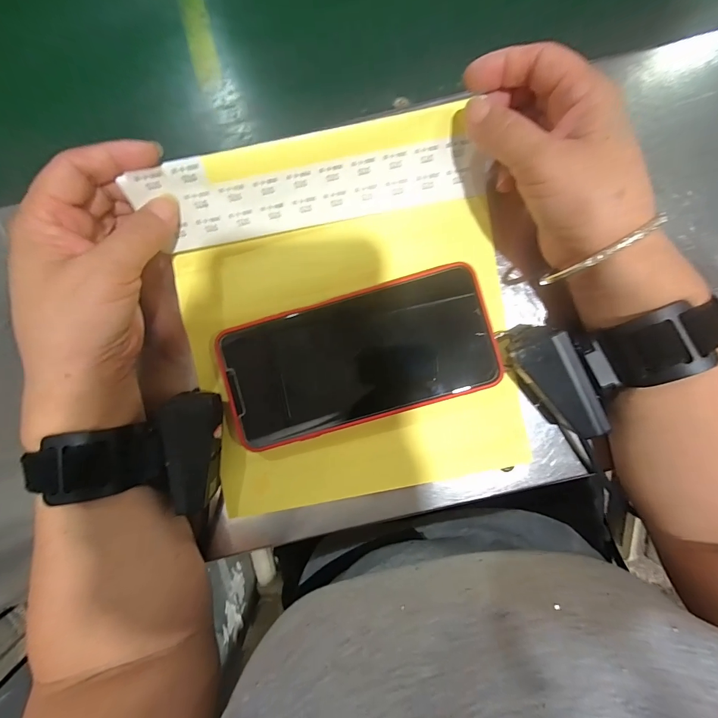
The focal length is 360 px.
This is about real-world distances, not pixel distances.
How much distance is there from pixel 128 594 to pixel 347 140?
0.915ft

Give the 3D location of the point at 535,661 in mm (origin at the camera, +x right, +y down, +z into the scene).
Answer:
(73, 125, 148)

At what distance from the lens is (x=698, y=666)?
143 mm

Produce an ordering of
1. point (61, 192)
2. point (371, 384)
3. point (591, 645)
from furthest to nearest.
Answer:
point (371, 384) → point (61, 192) → point (591, 645)

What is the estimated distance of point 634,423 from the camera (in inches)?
8.03

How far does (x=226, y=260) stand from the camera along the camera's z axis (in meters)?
0.235

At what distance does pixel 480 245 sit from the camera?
0.778ft

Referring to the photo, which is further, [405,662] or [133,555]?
[133,555]

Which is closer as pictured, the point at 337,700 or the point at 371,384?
the point at 337,700

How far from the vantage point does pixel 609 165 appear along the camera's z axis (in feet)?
0.535

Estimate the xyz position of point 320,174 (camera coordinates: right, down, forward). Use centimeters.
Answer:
(-2.3, -11.0, 21.3)

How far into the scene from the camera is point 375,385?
0.431 m

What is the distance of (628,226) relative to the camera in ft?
0.547

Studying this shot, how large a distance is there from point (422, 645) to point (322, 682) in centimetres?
4.7

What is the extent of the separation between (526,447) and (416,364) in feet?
0.606

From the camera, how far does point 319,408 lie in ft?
1.599

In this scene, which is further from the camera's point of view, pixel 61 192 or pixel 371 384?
pixel 371 384

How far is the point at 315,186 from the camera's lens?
21.7cm

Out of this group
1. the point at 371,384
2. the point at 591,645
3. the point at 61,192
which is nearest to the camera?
the point at 591,645

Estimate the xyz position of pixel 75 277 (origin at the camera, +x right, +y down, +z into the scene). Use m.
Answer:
(-0.132, -0.038, 0.166)

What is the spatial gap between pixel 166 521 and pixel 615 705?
22.9cm

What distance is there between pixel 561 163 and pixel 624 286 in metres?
0.067
